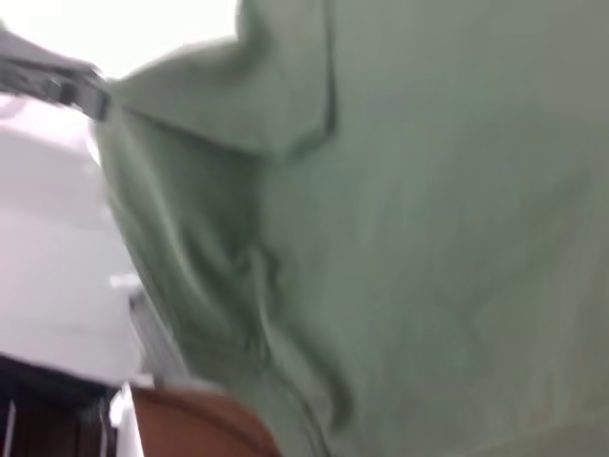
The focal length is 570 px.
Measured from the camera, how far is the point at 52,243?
189.8 centimetres

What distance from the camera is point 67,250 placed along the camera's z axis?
1.920 metres
